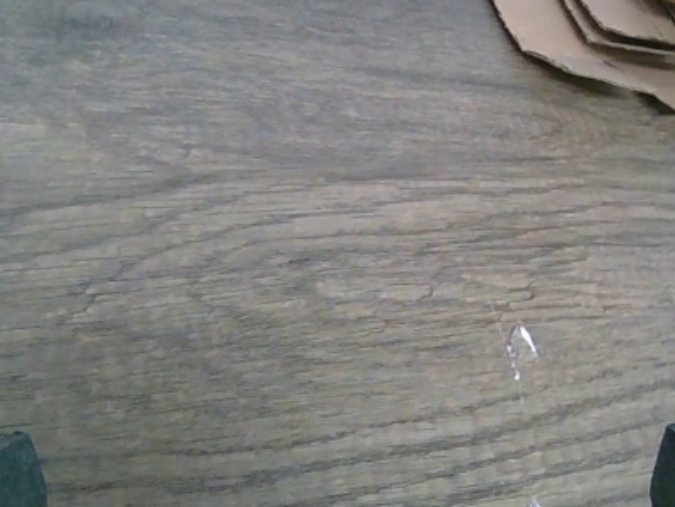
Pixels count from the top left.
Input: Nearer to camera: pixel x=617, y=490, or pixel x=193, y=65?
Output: pixel x=617, y=490
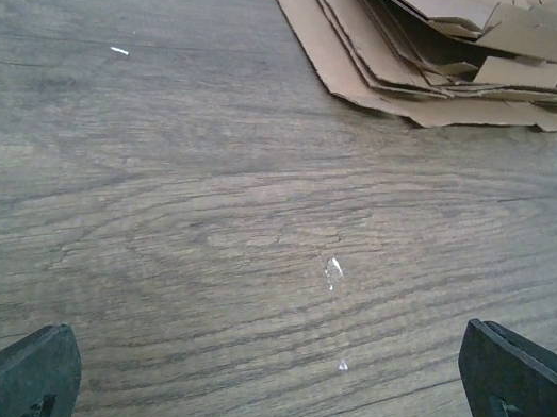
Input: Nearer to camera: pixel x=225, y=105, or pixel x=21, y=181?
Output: pixel x=21, y=181
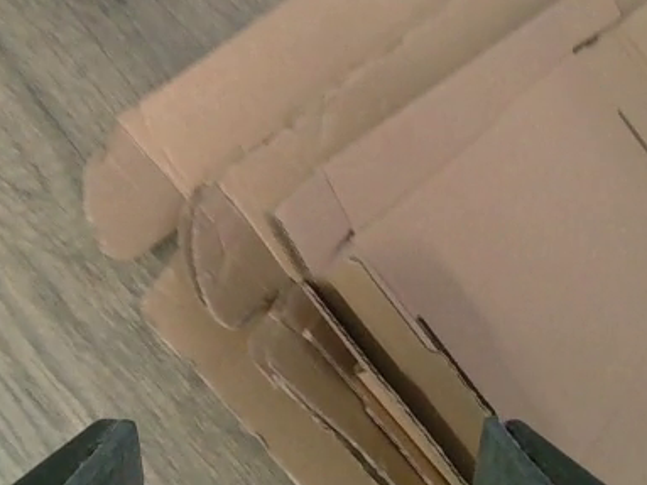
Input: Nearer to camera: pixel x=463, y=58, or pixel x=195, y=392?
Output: pixel x=195, y=392
